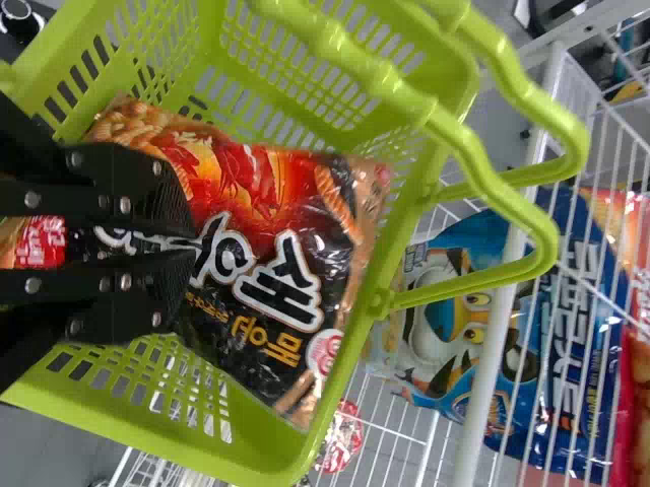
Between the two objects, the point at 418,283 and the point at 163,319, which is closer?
the point at 163,319

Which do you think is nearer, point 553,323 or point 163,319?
point 163,319

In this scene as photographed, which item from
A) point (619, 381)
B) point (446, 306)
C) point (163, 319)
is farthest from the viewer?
point (446, 306)

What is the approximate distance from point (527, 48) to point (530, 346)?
10.60 inches

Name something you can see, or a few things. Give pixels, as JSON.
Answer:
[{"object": "basket", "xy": [289, 451]}]

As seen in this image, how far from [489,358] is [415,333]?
8.39 inches

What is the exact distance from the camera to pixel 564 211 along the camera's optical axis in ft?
1.261

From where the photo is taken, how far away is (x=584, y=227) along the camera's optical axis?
1.246 feet

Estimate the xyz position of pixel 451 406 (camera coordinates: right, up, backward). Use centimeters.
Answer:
(12.5, -17.1, -41.0)

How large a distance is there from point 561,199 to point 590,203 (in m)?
0.027

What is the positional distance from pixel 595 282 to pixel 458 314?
0.129 meters

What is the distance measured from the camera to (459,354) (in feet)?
1.353

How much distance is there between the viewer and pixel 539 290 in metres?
0.387

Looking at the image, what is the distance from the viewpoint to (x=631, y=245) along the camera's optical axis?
0.380 m

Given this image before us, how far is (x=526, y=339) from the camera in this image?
0.372 meters

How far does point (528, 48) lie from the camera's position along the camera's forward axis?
0.344m

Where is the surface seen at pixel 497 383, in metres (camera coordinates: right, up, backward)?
(0.159, -0.136, -0.378)

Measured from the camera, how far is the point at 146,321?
0.143 m
